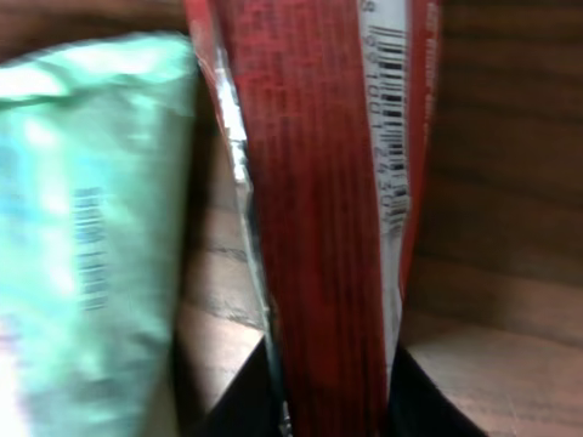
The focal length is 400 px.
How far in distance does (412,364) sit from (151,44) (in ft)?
0.25

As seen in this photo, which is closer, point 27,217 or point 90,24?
point 27,217

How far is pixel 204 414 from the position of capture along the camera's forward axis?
0.11 m

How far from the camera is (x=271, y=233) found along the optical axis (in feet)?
0.20

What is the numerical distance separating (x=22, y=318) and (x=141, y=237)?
0.02 m

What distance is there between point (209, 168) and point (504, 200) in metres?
0.07

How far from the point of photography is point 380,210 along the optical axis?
2.44 inches

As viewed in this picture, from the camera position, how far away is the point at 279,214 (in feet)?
0.20

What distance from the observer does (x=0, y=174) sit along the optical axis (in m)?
0.06

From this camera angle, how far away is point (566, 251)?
8.2 centimetres

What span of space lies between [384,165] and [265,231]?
0.070 feet

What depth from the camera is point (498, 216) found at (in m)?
0.08

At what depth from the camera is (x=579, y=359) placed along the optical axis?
87 mm

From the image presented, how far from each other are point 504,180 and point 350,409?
0.06m

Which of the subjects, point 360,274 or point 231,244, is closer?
point 360,274

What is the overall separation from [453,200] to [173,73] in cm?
6.3

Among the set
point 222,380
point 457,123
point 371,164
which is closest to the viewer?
point 371,164

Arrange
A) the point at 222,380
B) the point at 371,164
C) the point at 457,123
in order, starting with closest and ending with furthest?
the point at 371,164 < the point at 457,123 < the point at 222,380

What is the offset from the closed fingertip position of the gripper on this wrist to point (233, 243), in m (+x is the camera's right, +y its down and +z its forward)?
(-0.020, -0.028, 0.002)

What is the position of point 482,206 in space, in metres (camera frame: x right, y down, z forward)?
(0.042, -0.003, 0.084)

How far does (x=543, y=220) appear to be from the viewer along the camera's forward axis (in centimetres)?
8.2

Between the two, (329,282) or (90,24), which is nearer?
(329,282)

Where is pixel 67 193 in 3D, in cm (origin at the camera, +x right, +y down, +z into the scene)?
(-3.7, -0.4, 6.7)

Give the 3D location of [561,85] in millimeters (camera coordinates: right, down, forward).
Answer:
(54, -27, 75)

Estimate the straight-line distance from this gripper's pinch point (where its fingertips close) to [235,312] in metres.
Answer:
0.02

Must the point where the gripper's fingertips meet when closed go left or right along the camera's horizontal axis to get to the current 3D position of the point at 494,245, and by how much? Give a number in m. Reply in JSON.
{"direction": "right", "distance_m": 0.039}
